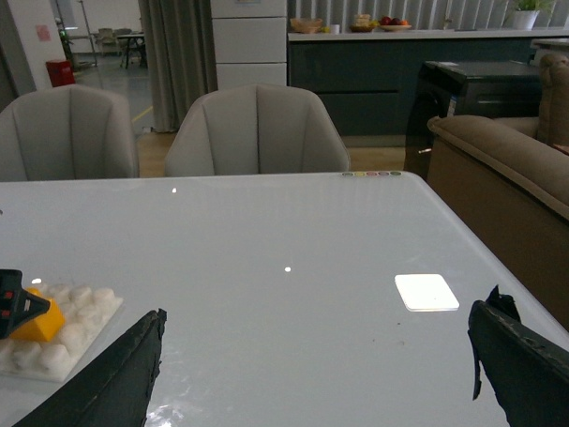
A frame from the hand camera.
[request] Lining up with the block located at (37, 322) — what's the left/right and up/down move for the gripper?
[reply] left by 24.9 cm and down by 20.6 cm
[request] Estimate the camera's range to the block located at (37, 322).
[reply] 38.4 cm
